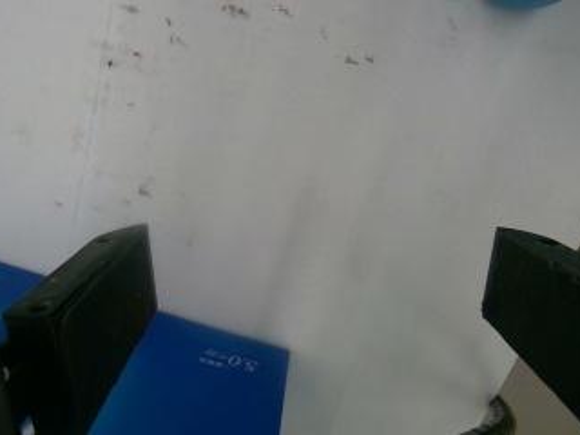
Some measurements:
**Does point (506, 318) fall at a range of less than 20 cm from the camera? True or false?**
true

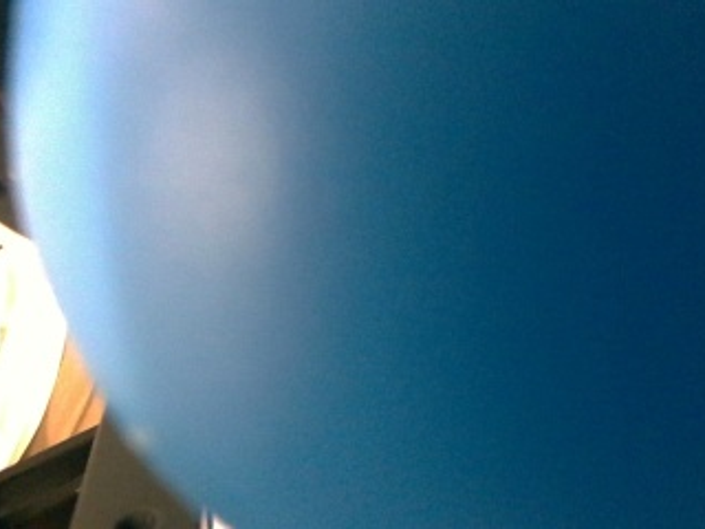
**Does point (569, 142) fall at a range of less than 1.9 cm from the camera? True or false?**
false

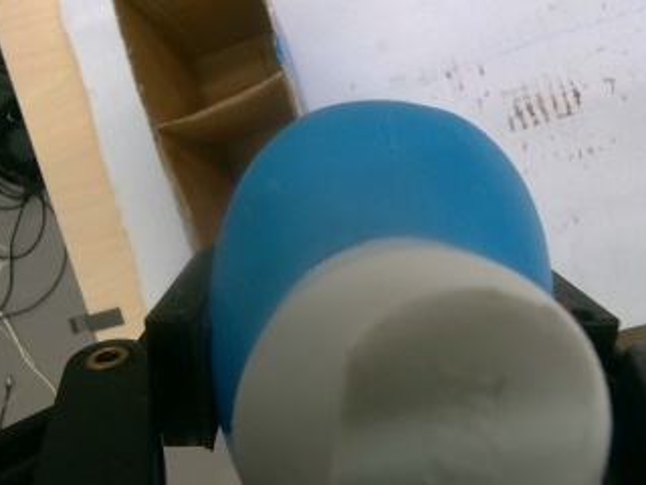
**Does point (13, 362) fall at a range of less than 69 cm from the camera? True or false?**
false

